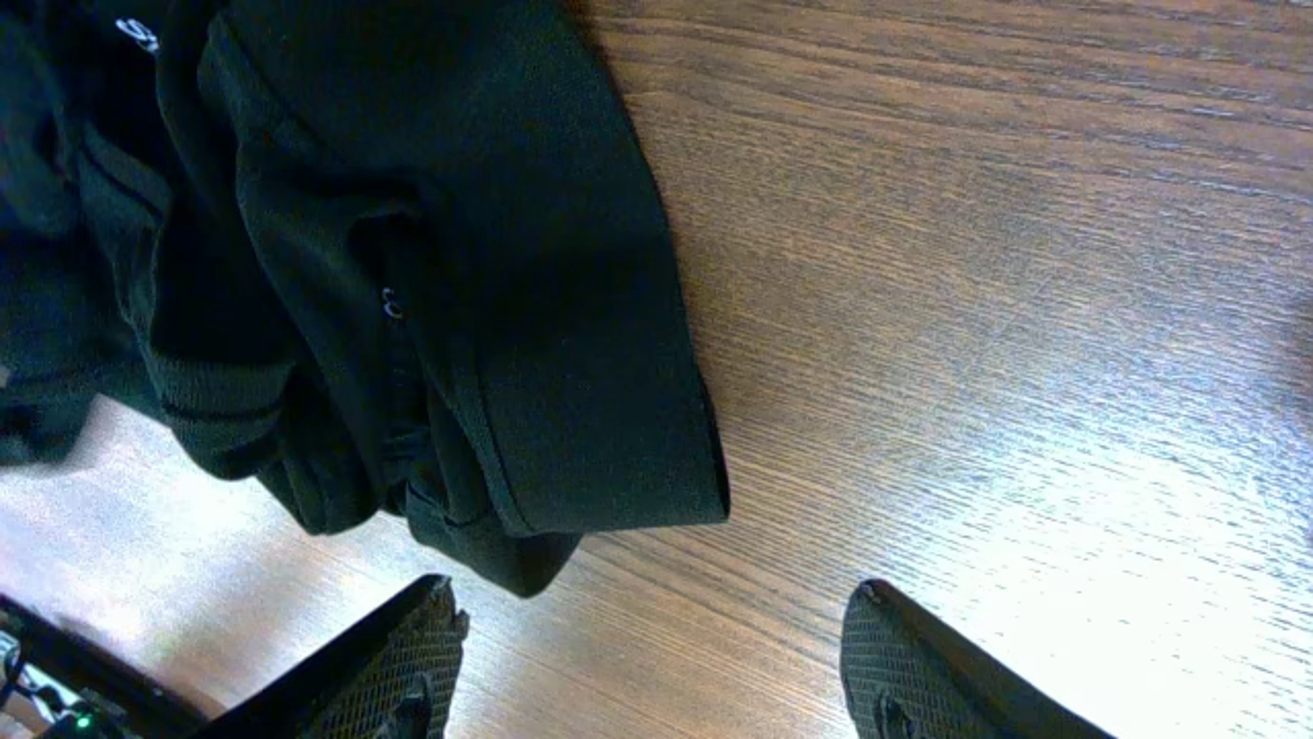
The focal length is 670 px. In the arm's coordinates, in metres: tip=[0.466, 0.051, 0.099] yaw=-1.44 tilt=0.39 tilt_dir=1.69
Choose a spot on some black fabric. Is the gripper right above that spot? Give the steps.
Black fabric: at (366, 206)
Where the gripper would land: (800, 348)
Offset right in the image ≈ -0.124 m
Offset up in the image ≈ 0.034 m
Image right, in the arm's axes = (cos(yaw), sin(yaw)) = (cos(-1.44), sin(-1.44)) = (0.130, -0.991)
Image up, in the arm's axes = (-sin(yaw), cos(yaw)) = (0.991, 0.130)
Move = offset right × image right + offset up × image up = -0.124 × (0.130, -0.991) + 0.034 × (0.991, 0.130) = (0.018, 0.127) m
New position = tip + move = (0.466, 0.051) + (0.018, 0.127) = (0.484, 0.178) m
Length of the move = √(0.018² + 0.127²) = 0.128 m
Lined up (within 0.02 m)? 0.128 ≥ 0.02, so no
